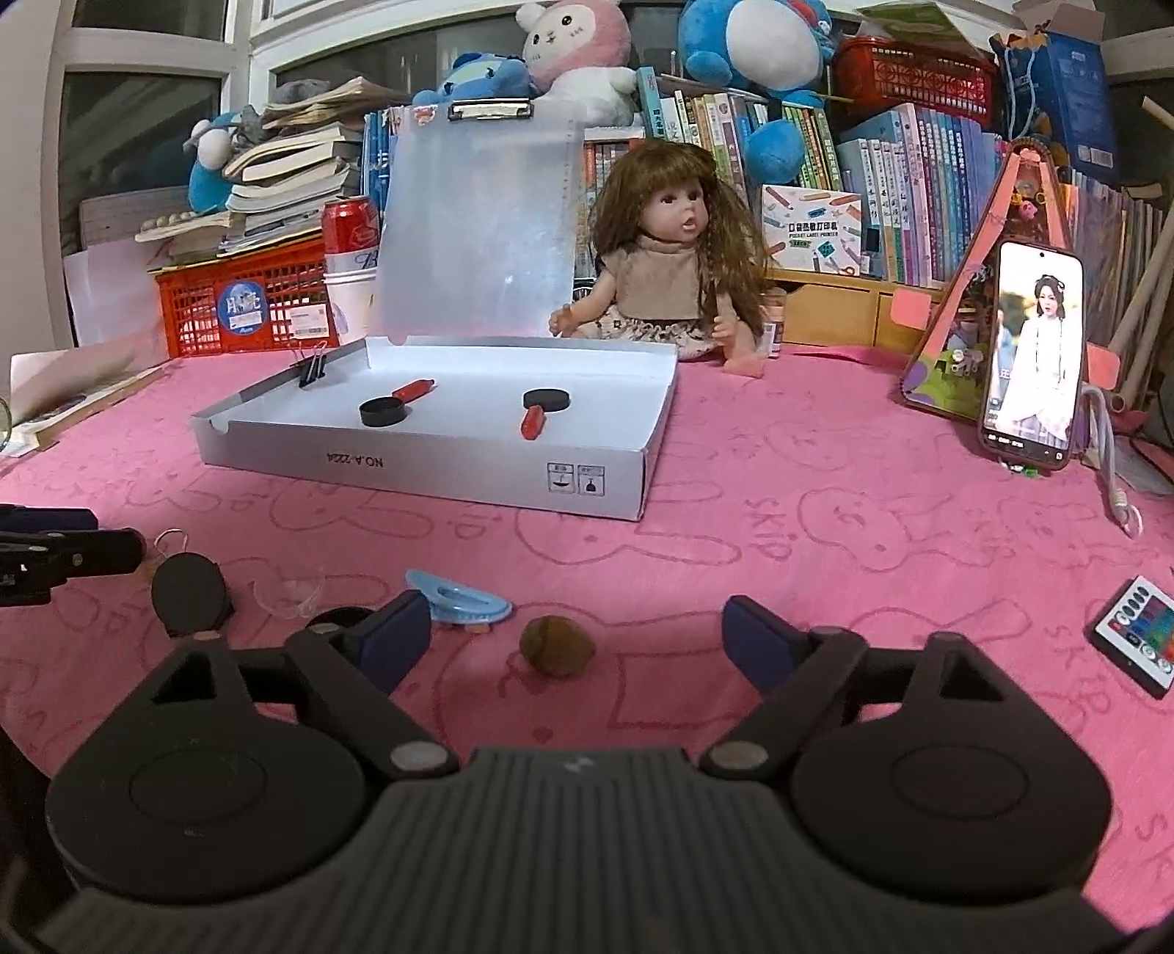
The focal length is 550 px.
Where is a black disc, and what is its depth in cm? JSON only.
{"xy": [548, 398], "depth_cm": 39.9}
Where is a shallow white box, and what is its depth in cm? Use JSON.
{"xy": [458, 445], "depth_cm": 26.2}
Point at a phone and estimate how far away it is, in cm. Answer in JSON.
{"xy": [1037, 329], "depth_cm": 29.1}
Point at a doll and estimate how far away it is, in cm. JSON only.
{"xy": [674, 236], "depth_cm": 49.2}
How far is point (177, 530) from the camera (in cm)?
24.6
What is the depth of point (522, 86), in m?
0.582
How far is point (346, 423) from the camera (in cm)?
37.7
